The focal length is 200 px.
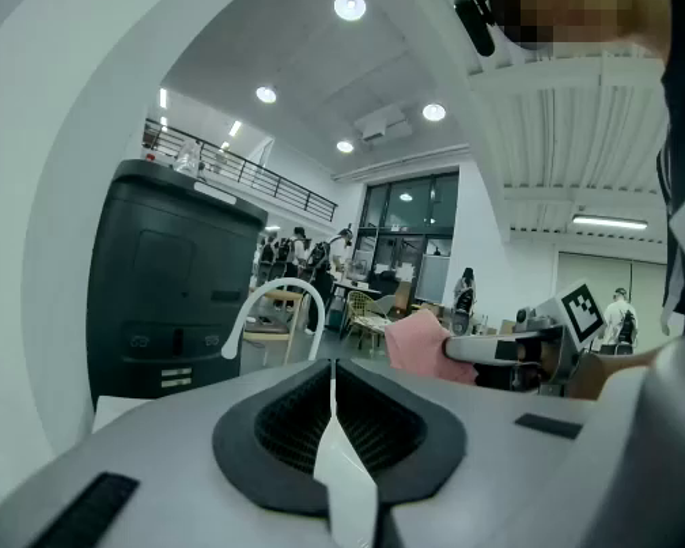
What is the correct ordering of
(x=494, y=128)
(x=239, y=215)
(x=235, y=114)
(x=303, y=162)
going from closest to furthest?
1. (x=239, y=215)
2. (x=494, y=128)
3. (x=235, y=114)
4. (x=303, y=162)

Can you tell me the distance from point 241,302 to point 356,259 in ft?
20.03

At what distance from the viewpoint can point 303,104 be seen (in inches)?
166.38

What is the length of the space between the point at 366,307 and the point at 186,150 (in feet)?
7.60

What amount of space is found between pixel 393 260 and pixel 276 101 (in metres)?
5.45

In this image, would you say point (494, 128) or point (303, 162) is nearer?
point (494, 128)

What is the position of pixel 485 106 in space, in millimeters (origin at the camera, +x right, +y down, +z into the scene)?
(1392, -1548, 1364)

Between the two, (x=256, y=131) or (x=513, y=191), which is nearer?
(x=513, y=191)

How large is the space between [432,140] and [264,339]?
637.8 centimetres

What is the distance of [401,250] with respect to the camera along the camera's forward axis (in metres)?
5.79

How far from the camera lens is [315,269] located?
2.69 m

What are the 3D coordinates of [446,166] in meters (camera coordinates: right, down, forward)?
(2.943, -2.950, 4.969)

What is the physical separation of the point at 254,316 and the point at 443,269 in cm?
471.0

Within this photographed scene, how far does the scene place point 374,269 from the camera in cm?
623.4

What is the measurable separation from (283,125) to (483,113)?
17.786 ft

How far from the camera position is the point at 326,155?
20.844 ft

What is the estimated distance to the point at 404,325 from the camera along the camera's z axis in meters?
0.23

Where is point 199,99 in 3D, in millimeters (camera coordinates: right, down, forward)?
(-3635, -4402, 3459)

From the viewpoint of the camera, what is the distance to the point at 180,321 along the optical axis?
1.698ft

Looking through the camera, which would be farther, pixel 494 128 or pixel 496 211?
pixel 496 211

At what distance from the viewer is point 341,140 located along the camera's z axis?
18.370 feet

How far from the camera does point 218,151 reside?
186.81 inches

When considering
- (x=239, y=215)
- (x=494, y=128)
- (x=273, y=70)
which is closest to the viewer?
(x=239, y=215)
